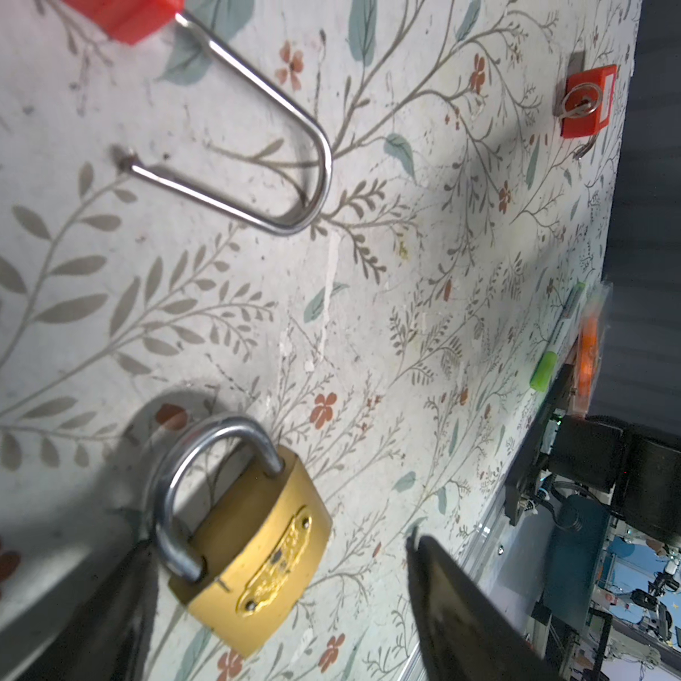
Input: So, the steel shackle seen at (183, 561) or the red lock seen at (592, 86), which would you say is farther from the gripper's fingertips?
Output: The red lock
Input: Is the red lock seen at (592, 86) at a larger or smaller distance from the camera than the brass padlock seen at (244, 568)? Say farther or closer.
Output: Farther
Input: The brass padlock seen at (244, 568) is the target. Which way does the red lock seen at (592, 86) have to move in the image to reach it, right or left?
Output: Left
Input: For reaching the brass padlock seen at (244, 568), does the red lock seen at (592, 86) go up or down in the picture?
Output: Down
